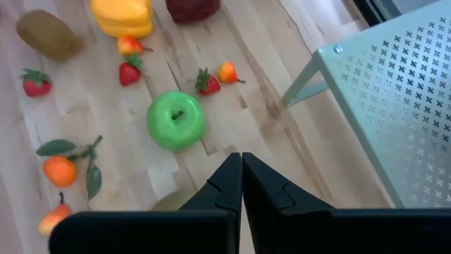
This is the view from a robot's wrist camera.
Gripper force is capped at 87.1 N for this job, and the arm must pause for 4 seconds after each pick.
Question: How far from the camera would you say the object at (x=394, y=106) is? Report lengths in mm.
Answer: 227

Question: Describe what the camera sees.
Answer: Several pieces of fruit, which may be toys, are scattered on a light wooden surface. A pale grey-green container with a pattern of small holes is at the right. Dark gripper parts show at the bottom edge.

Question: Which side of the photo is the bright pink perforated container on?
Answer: It's pale grey-green, not pink; on the right.

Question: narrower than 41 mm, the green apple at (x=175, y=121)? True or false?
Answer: false

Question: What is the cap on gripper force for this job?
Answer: The gripper force is capped at 87.1 N.

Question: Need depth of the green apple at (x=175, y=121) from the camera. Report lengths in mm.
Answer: 281

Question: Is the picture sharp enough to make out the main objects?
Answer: Yes, it is a little soft, but the main objects are still easy to make out.

